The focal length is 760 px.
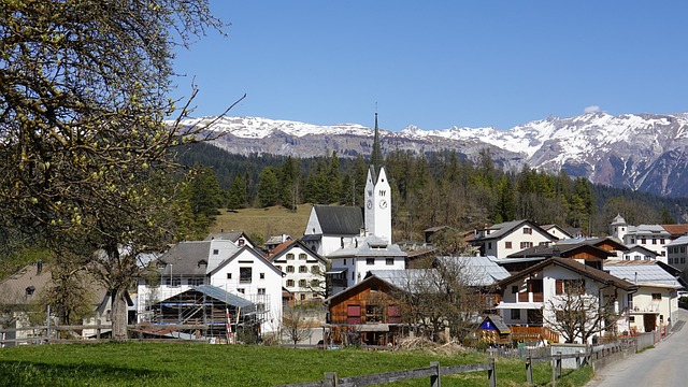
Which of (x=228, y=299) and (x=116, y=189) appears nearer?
(x=116, y=189)

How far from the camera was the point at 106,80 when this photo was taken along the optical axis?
37.2ft

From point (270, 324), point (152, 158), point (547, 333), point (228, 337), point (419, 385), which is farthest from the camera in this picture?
point (270, 324)

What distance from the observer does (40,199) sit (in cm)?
948

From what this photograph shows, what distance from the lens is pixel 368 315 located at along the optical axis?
59531 mm

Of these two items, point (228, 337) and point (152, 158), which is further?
point (228, 337)

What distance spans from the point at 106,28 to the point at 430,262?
55.1m

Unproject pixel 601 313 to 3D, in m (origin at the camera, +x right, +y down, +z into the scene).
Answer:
(13.45, 6.26, 39.59)

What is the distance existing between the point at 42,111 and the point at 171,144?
158 centimetres

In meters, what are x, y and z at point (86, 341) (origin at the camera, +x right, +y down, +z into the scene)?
(-9.91, 5.69, 29.19)

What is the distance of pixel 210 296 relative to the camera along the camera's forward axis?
182 ft

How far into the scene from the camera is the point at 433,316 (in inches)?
1610

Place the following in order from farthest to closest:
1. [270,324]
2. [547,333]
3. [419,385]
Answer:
[270,324], [547,333], [419,385]

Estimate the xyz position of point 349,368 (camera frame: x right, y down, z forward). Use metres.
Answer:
(0.16, 4.70, 20.39)

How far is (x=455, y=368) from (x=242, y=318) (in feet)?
147

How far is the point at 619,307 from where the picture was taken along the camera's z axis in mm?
57906

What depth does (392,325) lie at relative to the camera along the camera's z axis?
187 feet

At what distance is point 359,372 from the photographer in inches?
752

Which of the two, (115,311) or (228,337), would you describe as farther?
(228,337)

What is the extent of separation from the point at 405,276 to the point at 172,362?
40.2 metres

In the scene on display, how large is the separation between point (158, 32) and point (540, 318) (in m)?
48.7

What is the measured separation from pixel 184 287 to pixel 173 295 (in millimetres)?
5603

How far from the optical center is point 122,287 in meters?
35.8
